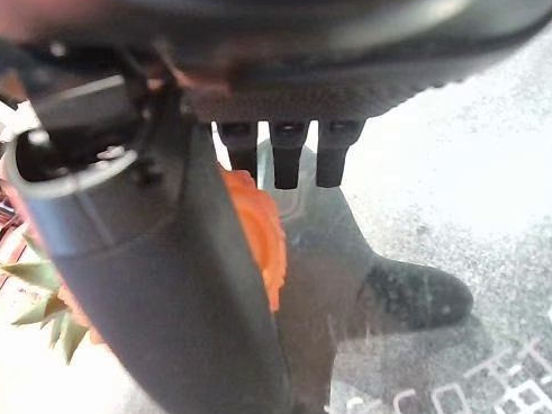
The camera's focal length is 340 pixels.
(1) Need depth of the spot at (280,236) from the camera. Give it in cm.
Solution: 13.2
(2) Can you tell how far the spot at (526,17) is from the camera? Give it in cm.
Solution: 5.4
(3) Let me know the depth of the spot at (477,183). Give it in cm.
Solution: 16.8
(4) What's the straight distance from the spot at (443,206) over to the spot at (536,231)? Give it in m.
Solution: 0.040
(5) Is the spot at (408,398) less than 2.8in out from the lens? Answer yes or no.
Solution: no
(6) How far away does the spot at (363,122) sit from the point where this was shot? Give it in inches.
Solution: 4.0
